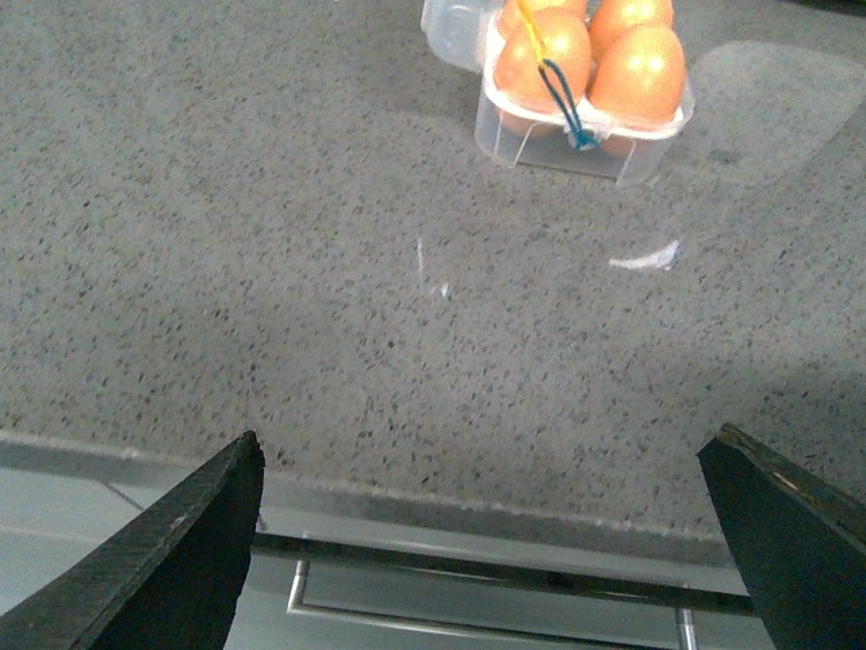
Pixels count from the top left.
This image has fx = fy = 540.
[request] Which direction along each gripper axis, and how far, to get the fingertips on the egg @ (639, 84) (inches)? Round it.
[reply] About 3 inches right, 2 inches up and 7 inches forward.
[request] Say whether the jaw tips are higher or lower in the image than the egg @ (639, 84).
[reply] In the image, the jaw tips appear lower than the egg @ (639, 84).
